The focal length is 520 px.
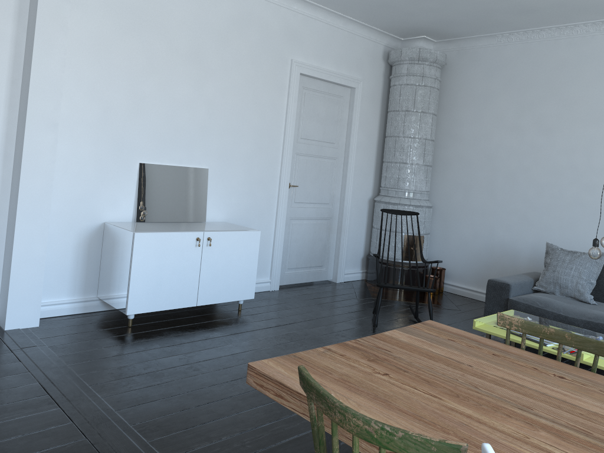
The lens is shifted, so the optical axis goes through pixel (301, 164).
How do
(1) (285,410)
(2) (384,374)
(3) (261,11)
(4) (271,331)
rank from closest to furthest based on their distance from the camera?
(2) (384,374)
(1) (285,410)
(4) (271,331)
(3) (261,11)

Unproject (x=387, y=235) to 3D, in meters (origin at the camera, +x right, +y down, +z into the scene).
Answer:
(1.03, 0.85, 6.22)

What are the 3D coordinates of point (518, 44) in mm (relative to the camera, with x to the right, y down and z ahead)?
(2475, -1371, 5930)

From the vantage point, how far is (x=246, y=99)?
5.16 metres

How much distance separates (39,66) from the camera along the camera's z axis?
144 inches

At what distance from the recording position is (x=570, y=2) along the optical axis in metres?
4.81

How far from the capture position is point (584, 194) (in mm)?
5314

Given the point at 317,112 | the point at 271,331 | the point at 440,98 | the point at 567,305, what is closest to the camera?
the point at 271,331

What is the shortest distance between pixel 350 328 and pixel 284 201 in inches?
63.3

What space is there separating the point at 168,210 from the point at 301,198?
5.60ft

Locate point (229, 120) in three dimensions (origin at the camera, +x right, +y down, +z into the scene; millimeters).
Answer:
(-701, -427, 5043)

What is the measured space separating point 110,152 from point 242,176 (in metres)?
1.37

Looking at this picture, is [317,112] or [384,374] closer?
[384,374]

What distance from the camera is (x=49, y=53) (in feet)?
12.1

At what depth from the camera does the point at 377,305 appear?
449 centimetres

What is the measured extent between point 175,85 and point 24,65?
1238 mm

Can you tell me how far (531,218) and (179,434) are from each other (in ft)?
14.8

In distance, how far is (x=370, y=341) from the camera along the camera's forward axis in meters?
1.93

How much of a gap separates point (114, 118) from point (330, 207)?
2.83m

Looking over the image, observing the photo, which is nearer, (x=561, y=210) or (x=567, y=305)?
(x=567, y=305)

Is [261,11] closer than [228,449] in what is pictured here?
No

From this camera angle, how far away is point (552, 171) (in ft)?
18.2

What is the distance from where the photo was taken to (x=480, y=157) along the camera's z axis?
20.2 ft
